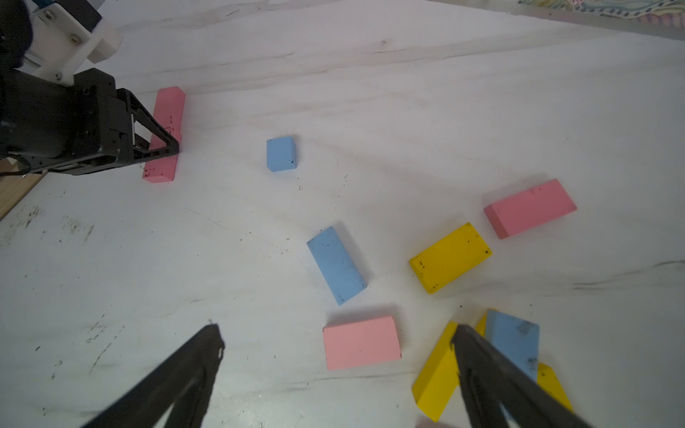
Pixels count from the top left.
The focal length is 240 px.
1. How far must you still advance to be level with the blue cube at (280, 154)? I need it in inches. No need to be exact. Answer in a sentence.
Depth-wise, along the approach, the blue cube at (280, 154) lies in front of the fingers by 8 in.
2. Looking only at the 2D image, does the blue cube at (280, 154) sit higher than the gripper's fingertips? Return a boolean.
True.
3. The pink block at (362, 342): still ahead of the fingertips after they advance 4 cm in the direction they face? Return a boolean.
True
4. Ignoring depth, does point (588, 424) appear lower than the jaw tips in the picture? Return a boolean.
True.
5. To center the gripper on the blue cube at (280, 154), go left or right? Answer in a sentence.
Compared with the jaws, the blue cube at (280, 154) is off to the left.
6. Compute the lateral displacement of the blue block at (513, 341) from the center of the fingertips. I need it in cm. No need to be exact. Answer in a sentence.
The lateral offset of the blue block at (513, 341) from the gripper fingertips is 12 cm right.
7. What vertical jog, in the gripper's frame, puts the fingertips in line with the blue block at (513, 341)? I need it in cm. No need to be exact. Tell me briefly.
It's 7 cm down in the gripper's frame.
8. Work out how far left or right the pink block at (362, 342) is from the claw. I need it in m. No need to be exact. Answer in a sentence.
The side offset from the fingertips to the pink block at (362, 342) works out to 0.02 m right.
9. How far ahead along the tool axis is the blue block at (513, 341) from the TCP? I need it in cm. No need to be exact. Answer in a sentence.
Counting only the direction the gripper points, the blue block at (513, 341) is ahead of the jaw tips by 5 cm.
